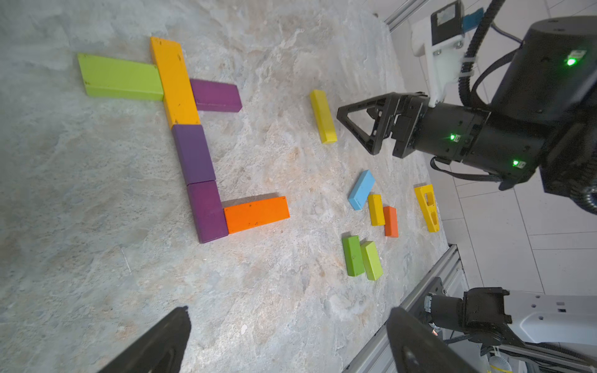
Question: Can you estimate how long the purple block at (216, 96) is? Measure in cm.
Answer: 5.3 cm

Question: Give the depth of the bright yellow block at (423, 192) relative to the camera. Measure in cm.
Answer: 56.7 cm

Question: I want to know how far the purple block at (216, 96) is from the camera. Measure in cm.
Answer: 24.5 cm

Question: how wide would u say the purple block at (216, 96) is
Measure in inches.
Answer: 1.3 in

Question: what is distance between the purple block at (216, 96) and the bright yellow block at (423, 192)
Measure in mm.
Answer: 562 mm

